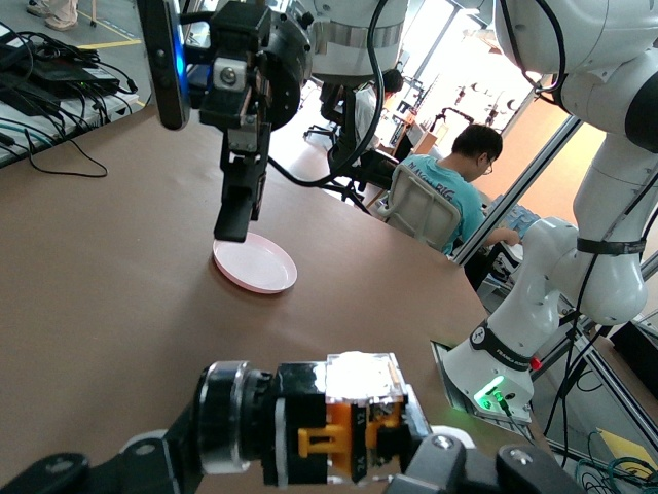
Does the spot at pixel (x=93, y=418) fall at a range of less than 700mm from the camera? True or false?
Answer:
true
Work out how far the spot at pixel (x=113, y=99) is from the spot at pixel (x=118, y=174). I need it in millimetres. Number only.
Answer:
411
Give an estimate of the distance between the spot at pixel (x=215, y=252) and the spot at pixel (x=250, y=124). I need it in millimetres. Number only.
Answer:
513
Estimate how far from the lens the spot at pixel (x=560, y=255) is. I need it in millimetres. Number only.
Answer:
735
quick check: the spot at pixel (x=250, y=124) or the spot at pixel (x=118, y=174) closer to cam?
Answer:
spot at pixel (x=250, y=124)
